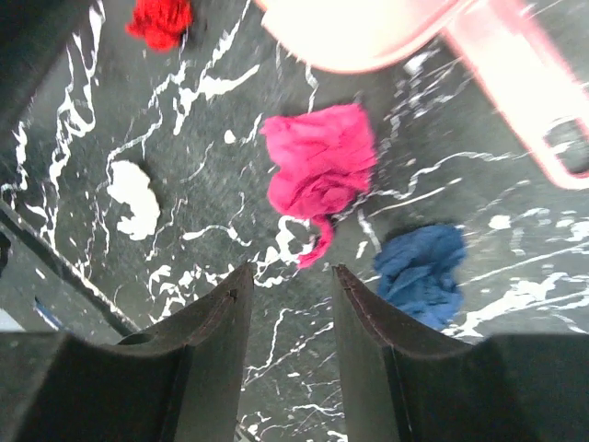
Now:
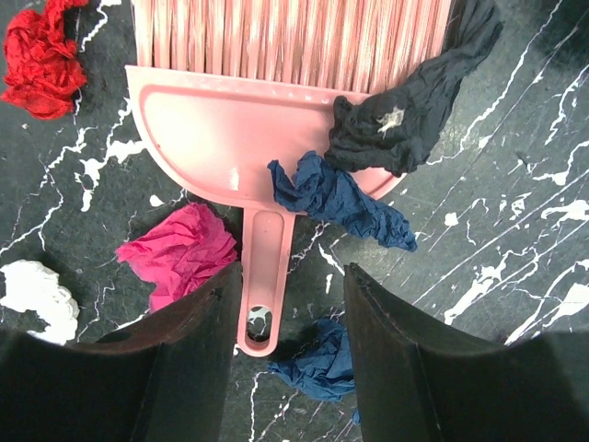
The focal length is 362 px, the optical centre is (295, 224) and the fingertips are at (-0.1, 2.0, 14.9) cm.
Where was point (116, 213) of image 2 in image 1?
[198, 139]
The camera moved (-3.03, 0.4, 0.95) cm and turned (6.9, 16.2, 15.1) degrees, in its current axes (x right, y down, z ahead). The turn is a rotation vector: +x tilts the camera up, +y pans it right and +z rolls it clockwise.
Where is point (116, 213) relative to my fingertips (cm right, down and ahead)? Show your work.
Same point in image 1: (198, 139)
Lens distortion: small
With the camera's turn undone = (198, 139) rotated by (-6.9, -16.2, -15.1) degrees = (64, 221)
Shift in x = 64 - 116 = -52 px
Pixels from centre = 64 - 295 = -231 px
Depth = (focal length * move right - pixels from centre * move ahead) / shift = (362 * (-3.03) - (-231) * 0.95) / (-52) = (-1096.86 - (-219.45)) / (-52) = -877.41 / (-52) = 16.9 cm
Right of the camera = (x - centre x) * depth / focal length = (116 - 295) * 16.9 / 362 = -8.4 cm
Down from the camera = (y - centre y) * depth / focal length = (213 - 224) * 16.9 / 362 = -0.5 cm
Offset = (right, down, depth) - fingertips = (-8.4, -0.5, 16.9) - (-0.1, 2.0, 14.9) = (-8.3, -2.5, 2.0) cm
Would the fingertips close on that exact spot? no
